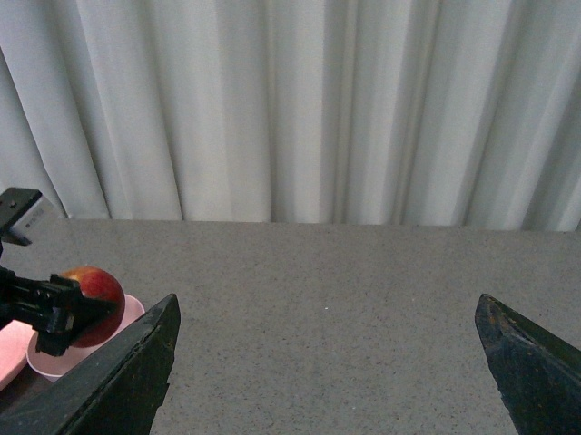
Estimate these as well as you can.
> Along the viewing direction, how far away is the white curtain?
Around 24.2 inches.
